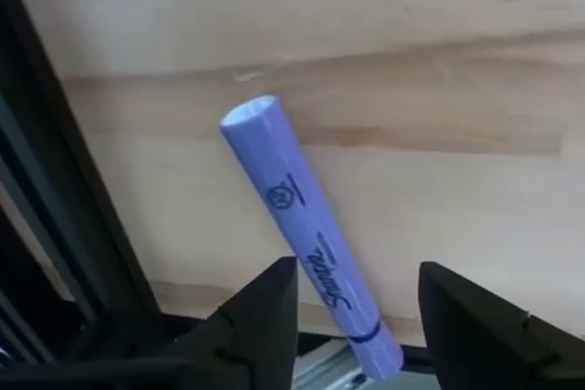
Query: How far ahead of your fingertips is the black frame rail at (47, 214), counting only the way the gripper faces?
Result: 4.1 cm
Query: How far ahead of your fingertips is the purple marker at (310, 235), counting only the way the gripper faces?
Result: 2.3 cm
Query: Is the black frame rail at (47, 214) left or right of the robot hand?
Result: left
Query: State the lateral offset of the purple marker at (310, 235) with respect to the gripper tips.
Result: left: 1.4 cm
